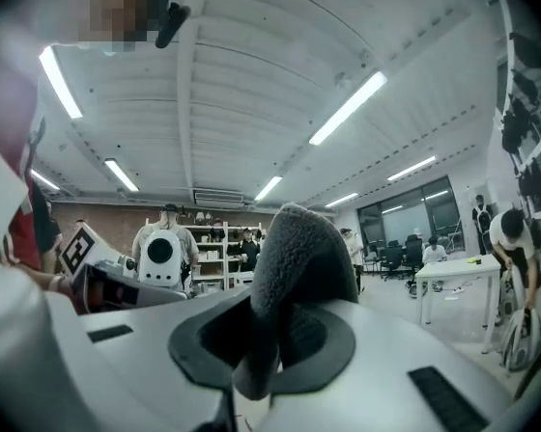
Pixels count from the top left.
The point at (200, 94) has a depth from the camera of 1326 millimeters.
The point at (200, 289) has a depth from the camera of 3154 millimeters.
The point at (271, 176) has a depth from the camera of 3405 millimeters.
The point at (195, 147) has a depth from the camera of 2186 millimeters.
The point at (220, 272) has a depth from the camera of 3735 millimeters.
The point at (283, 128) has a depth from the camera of 2013 millimeters.
